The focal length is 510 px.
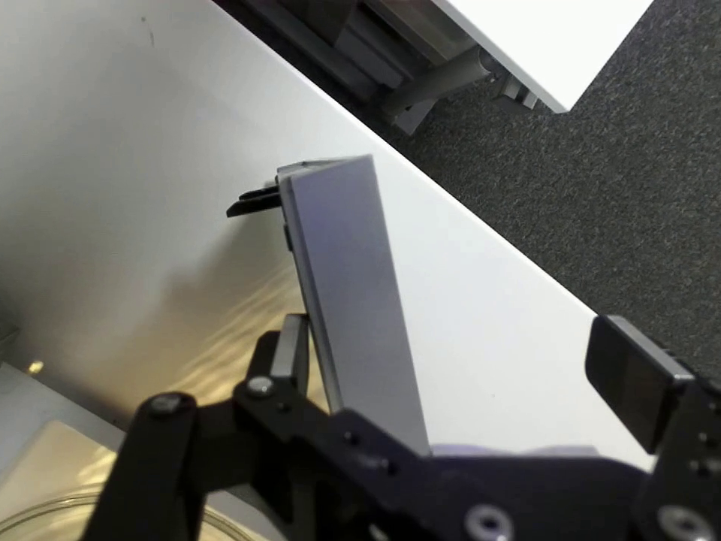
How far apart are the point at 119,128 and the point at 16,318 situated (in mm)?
160

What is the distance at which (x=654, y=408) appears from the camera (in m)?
0.134

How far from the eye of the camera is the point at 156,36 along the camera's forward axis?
35.1 cm

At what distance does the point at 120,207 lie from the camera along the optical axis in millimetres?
369

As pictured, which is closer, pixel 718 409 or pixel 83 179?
pixel 718 409

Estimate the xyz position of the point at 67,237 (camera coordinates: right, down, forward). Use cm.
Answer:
(-21.3, -2.4, 36.7)

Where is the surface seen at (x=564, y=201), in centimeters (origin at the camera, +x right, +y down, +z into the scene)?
(56.1, -19.0, 143.4)

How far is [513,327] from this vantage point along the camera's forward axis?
0.444 meters

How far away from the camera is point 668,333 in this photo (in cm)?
159.6

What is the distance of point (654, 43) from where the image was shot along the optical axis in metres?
1.379

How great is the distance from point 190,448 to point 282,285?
0.996 feet

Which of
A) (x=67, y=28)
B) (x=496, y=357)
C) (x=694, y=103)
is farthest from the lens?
(x=694, y=103)

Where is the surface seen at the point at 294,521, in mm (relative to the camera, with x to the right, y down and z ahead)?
(-13, 50, 103)

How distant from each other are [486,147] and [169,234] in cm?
112.8

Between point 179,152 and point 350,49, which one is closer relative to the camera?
point 179,152

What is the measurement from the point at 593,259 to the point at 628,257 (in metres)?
0.107

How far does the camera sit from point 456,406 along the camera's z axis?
0.449m

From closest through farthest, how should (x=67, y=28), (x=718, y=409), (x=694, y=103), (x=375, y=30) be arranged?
(x=718, y=409) < (x=67, y=28) < (x=375, y=30) < (x=694, y=103)

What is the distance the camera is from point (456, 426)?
45.4 cm

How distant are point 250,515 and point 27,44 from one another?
377 millimetres

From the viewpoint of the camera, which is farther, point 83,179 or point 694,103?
point 694,103

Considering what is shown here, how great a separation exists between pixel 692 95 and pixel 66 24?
158.2cm

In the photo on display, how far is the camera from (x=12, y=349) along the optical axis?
378 millimetres
